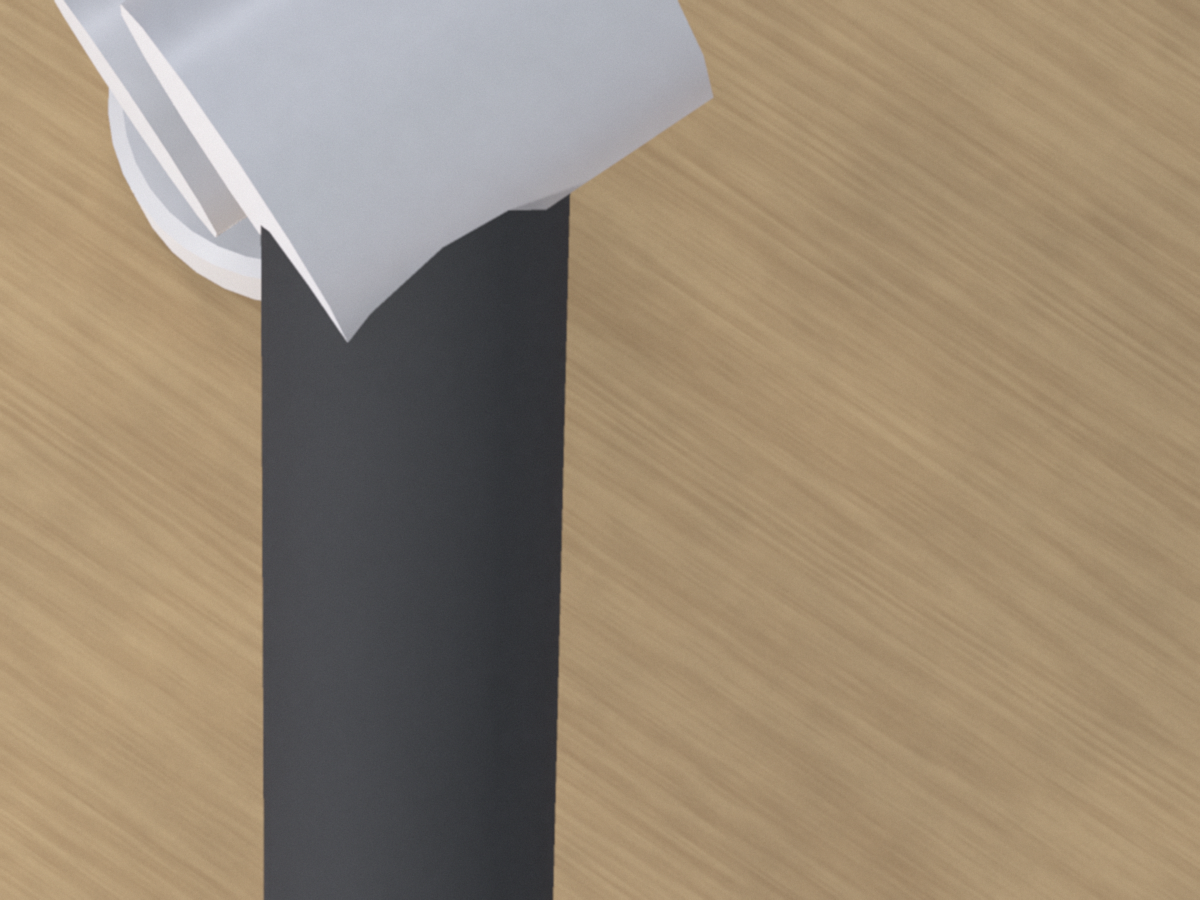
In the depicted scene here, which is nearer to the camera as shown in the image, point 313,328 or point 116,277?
point 313,328

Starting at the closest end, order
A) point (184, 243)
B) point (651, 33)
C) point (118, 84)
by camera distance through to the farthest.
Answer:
point (651, 33)
point (118, 84)
point (184, 243)

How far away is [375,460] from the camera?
2.098ft

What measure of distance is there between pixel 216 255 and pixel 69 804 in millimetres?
143

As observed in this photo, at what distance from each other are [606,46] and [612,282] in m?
0.315

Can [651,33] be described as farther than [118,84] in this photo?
No

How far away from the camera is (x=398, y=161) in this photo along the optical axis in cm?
61.0

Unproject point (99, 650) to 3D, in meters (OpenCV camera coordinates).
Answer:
(-0.126, 0.051, 0.914)

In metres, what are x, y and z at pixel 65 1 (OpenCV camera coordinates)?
(-0.119, -0.100, 0.807)

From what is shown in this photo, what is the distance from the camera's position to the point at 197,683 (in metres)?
0.912

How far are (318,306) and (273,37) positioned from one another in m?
0.052

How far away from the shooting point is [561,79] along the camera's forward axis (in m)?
0.616

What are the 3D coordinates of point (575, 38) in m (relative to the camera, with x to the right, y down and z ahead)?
(-0.004, -0.070, 0.614)

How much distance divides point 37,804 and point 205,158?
0.191 m

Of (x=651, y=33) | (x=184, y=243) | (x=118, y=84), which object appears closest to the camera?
(x=651, y=33)

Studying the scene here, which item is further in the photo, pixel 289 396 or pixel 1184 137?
pixel 1184 137

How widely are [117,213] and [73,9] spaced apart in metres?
0.134

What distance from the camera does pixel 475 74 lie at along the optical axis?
61.1 centimetres

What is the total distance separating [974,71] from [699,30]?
0.237 ft

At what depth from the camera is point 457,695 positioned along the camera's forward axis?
65.6 centimetres

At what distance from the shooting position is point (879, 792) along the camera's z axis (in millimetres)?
907

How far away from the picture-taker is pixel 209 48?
0.609 meters

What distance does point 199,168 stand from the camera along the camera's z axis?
2.651 ft
